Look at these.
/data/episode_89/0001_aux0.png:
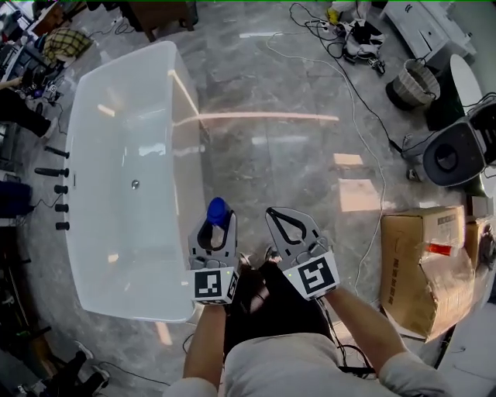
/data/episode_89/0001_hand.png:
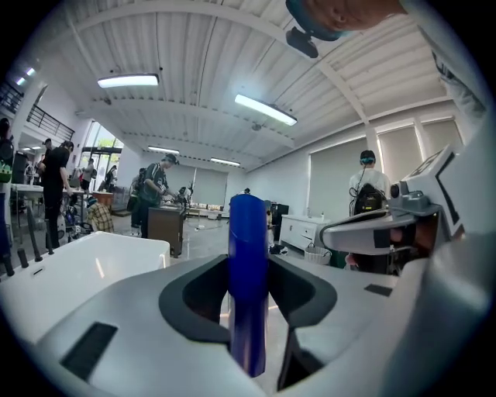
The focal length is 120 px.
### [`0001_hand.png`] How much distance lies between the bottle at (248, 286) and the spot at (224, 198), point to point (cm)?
521 cm

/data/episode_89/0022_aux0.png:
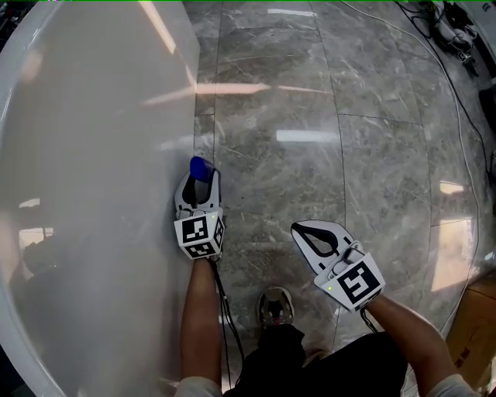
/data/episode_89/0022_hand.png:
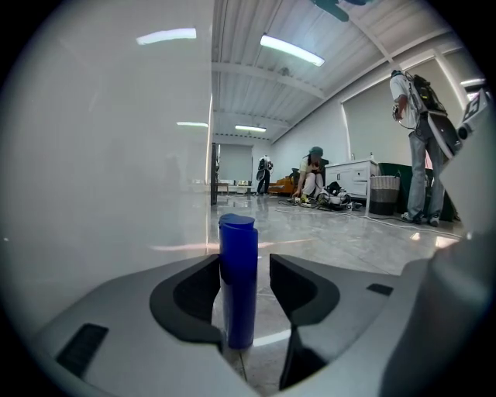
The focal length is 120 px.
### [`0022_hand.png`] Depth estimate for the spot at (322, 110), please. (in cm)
262 cm

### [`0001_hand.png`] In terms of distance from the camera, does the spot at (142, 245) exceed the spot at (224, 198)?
No

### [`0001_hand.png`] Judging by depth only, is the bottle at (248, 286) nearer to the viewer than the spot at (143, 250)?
Yes

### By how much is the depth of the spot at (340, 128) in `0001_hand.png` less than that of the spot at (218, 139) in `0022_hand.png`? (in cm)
317 cm

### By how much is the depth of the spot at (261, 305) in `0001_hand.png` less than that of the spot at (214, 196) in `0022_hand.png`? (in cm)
147 cm

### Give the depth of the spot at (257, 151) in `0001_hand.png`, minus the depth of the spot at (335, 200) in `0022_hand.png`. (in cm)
300 cm

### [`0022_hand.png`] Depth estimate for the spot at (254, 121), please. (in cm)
393 cm

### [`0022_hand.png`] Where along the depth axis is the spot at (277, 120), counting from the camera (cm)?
396 cm

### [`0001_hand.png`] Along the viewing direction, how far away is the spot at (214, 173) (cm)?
498 cm

